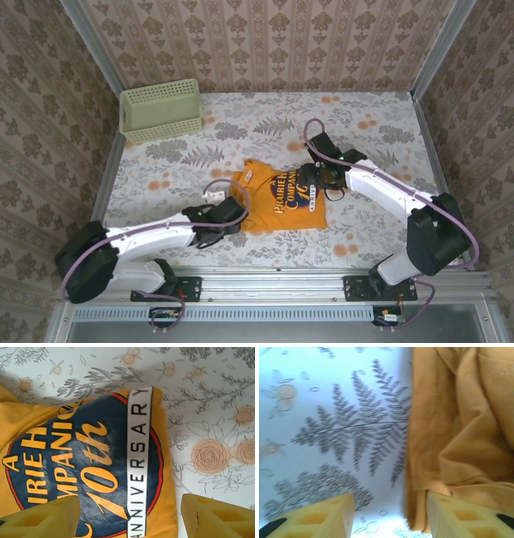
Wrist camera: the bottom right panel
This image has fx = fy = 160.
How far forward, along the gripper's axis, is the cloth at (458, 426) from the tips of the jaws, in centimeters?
About 3.8cm.
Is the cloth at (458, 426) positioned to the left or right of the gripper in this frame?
Right.
